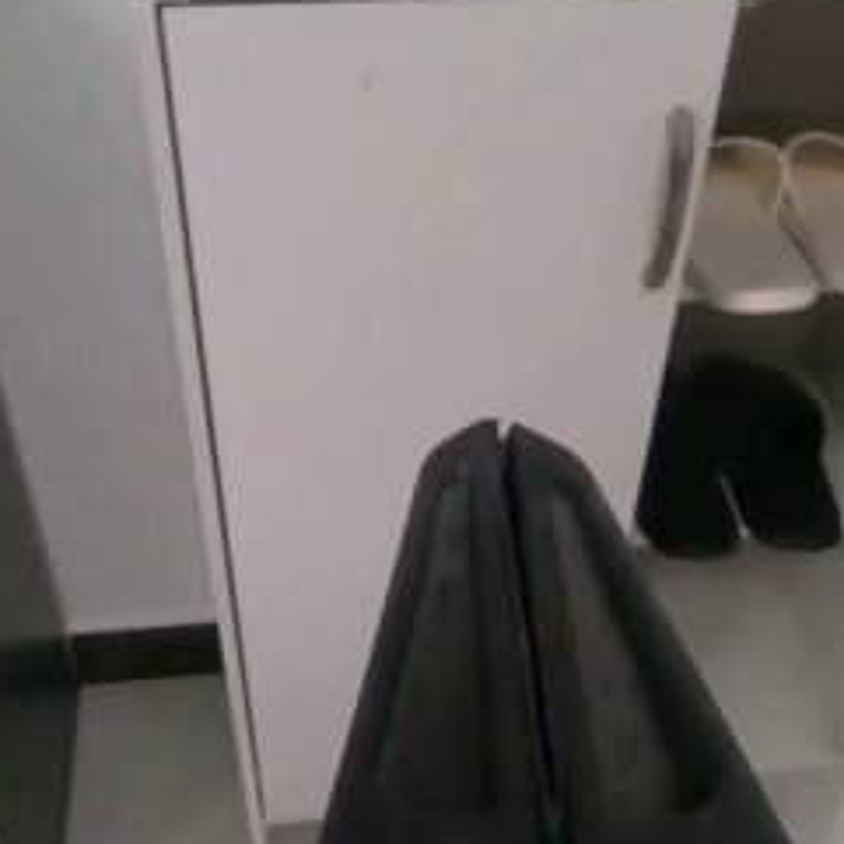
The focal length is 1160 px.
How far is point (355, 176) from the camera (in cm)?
53.1
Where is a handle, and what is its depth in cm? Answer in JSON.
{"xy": [681, 113], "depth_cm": 52.5}
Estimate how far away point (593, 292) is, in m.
0.592
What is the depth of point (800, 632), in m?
1.046
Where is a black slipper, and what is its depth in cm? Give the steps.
Position in the image: (758, 414)
Edge pixels: (724, 475), (825, 426)
Apparent span = √((825 − 724)² + (475 − 426)²) = 112 px
Physical span ≈ 9.0 cm
Distance = focal length × physical span / apparent span = 1160 × 9.0 / 112 = 93.2 cm
